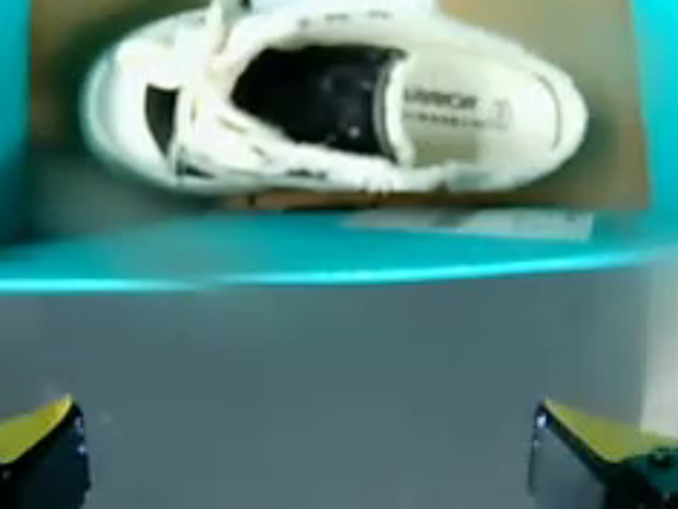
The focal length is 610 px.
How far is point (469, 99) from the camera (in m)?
0.314
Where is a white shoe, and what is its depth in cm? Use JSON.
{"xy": [214, 102], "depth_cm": 26.3}
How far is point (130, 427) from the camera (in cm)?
34.9
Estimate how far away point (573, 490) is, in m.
0.094
